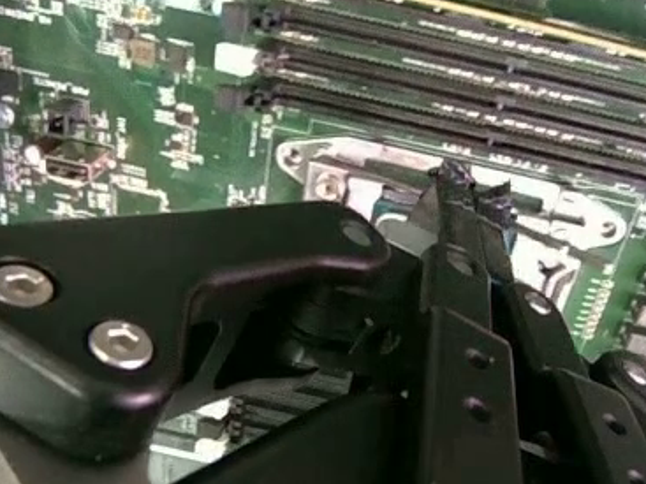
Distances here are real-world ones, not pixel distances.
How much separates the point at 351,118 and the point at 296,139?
0.018 metres

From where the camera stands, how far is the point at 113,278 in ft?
0.272

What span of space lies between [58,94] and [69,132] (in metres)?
0.012

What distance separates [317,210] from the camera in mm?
115

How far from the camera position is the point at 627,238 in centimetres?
19.6

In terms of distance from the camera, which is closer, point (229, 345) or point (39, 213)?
point (229, 345)

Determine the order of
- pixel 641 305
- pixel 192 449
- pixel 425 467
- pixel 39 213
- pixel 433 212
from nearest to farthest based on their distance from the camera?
pixel 425 467
pixel 433 212
pixel 641 305
pixel 39 213
pixel 192 449

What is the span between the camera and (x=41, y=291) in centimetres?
7.7

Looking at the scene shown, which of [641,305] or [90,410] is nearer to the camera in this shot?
[90,410]

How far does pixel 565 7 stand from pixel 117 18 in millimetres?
119

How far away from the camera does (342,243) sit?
10.9cm

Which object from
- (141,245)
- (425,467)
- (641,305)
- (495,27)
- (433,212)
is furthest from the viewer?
(641,305)

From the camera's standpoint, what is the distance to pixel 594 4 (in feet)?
0.558

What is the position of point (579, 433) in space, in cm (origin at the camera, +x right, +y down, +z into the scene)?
(3.2, 2.4, 8.4)

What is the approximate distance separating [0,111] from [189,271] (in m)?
0.153

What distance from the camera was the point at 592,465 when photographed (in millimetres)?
79

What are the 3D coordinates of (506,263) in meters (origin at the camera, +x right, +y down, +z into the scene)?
(0.035, 0.004, 0.131)

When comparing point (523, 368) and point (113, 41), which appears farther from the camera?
point (113, 41)

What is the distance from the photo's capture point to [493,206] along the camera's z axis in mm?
151

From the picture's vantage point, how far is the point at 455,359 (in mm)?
87

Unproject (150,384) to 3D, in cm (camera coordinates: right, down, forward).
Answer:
(-1.7, 1.4, 7.2)

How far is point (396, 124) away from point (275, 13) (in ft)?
0.140
